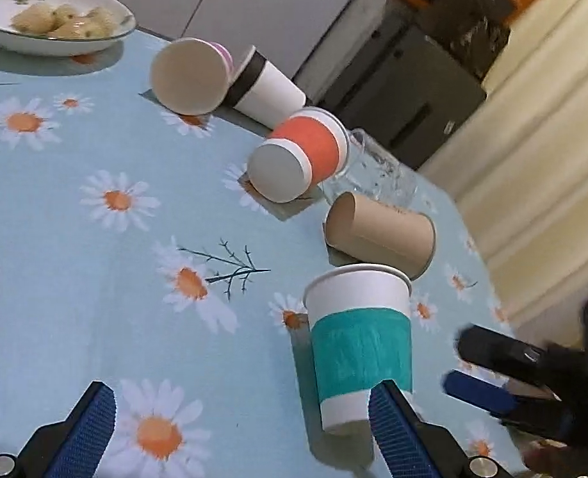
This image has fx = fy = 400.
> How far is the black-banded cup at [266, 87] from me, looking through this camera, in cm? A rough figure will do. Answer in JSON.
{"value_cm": 39}
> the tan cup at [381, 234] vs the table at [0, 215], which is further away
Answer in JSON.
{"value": "tan cup"}
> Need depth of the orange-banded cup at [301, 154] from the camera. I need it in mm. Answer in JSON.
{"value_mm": 317}
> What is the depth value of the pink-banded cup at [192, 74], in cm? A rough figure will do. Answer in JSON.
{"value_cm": 33}
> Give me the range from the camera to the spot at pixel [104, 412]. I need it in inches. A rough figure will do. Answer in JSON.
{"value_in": 4}
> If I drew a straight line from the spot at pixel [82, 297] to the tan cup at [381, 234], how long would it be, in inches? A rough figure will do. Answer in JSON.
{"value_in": 9}
